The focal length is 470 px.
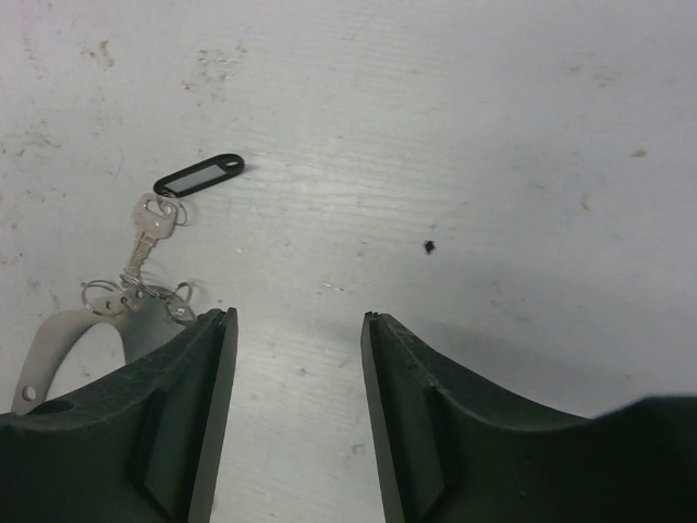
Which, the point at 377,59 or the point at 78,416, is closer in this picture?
the point at 78,416

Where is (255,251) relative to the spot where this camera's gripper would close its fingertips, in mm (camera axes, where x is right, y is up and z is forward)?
(-31, 23, 89)

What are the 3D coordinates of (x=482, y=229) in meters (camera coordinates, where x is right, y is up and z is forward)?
(0.061, 0.015, 0.224)

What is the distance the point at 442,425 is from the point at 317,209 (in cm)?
17.3

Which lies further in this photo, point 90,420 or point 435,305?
point 435,305

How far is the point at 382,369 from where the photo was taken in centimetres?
11.4

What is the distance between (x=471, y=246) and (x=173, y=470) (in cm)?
17.3

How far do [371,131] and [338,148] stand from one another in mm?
18

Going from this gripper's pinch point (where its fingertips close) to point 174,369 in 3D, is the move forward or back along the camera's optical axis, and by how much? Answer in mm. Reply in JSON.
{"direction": "back", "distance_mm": 59}

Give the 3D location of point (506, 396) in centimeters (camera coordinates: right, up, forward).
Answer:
(2.7, -2.3, 8.3)

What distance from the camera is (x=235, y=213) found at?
0.239m

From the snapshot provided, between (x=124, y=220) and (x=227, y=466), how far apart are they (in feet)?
0.467

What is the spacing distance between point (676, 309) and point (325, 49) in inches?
7.78

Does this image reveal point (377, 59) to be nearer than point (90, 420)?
No

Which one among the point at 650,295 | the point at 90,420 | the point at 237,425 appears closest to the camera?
the point at 90,420

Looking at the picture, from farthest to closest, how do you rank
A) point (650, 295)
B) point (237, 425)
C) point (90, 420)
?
point (237, 425) → point (650, 295) → point (90, 420)

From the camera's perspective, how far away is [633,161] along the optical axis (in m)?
0.215

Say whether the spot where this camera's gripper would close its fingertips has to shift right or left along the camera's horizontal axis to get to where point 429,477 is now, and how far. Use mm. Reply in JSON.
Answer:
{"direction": "right", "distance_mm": 29}

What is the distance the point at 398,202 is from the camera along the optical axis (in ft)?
0.748

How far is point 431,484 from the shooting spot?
0.246ft

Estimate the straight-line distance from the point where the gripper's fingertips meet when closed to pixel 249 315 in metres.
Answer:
0.097

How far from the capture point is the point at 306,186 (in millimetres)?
234

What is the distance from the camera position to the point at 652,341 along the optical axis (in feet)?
0.707

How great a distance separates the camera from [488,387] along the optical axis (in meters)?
0.088

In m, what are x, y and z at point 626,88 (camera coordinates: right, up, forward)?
(0.120, 0.075, 0.215)

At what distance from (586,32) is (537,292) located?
11.7cm

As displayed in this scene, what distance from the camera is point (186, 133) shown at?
241 millimetres
